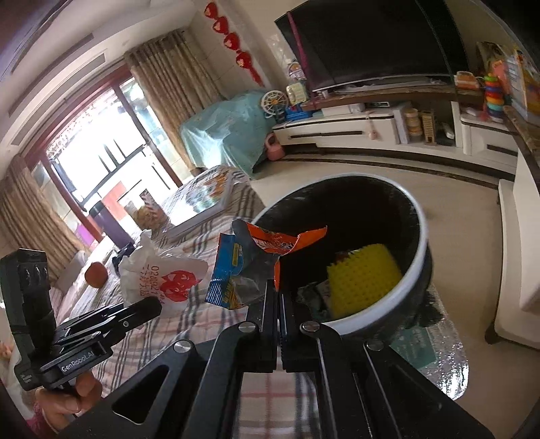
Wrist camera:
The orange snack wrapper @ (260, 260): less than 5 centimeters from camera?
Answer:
Nope
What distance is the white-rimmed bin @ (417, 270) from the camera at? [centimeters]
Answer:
12.5 centimeters
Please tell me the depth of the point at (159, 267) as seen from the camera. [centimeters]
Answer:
15.7 centimeters
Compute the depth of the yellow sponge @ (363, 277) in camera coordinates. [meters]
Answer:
0.203 meters
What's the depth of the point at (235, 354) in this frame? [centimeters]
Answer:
6.1 centimeters
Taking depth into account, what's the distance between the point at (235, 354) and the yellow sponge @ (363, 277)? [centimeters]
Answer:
17.8 centimeters
